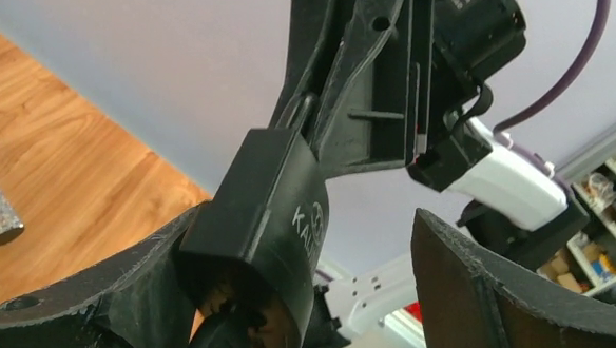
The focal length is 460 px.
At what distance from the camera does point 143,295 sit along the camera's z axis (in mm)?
89

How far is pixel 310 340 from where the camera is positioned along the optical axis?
564 mm

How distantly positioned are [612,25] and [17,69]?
89.2 cm

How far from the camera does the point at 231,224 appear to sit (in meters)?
0.110

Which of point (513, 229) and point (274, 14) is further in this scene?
point (274, 14)

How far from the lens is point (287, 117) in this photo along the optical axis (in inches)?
6.20

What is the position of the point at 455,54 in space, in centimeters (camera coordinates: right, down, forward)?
(9.3, -7.6, 28.5)

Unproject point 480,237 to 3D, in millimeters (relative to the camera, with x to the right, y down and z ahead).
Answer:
(204, 75, 538)

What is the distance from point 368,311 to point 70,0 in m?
0.657

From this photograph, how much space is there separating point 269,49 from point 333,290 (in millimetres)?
397

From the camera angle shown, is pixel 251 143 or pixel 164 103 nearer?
pixel 251 143

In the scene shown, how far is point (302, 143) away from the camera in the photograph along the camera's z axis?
0.434ft

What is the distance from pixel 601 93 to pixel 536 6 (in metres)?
0.191

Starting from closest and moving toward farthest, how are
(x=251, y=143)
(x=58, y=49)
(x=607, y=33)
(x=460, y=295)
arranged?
(x=460, y=295) → (x=251, y=143) → (x=607, y=33) → (x=58, y=49)

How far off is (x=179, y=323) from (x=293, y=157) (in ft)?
0.169

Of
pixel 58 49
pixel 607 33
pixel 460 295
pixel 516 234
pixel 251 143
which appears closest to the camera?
pixel 460 295

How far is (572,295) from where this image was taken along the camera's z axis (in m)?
0.081

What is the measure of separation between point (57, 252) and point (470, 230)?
0.489m

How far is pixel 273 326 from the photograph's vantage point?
0.398 ft

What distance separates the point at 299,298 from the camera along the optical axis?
11.9 centimetres

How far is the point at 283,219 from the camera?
4.60 inches

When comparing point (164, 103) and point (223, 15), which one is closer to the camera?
point (223, 15)

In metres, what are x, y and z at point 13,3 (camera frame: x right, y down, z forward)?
(-0.477, -0.276, 0.729)
